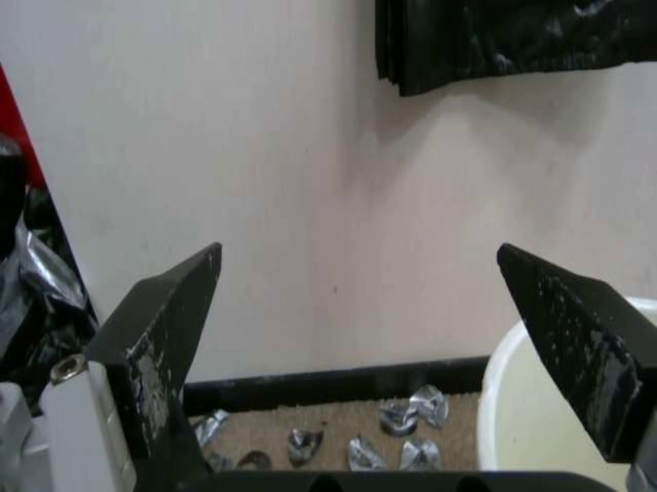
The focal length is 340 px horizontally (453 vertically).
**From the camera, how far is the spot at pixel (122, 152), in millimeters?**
It's 421 mm away.

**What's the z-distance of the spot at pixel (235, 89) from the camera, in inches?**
15.4 in from the camera.

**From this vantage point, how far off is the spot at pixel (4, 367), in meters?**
Looks like 0.421 m.

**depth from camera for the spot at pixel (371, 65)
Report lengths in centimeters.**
Roughly 38.3 cm.

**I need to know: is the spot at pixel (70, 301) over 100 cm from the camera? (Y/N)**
N

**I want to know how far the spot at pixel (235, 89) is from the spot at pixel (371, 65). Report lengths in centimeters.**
Straight line: 16.0 cm.

